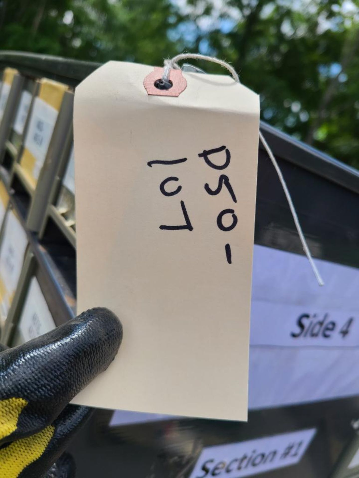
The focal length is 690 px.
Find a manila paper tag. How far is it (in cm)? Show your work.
Pixel: (168, 236)
Edge pixels: (151, 67), (180, 414)
Apparent size = sqrt((180 - 151)^2 + (414 - 67)^2) = 348 px
True size ≈ 11.9 cm
Depth = focal length * true size / apparent size = 690 * 11.9 / 348 = 23.6 cm
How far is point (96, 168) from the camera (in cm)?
23.5
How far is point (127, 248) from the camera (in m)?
0.237
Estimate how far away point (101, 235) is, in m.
0.237
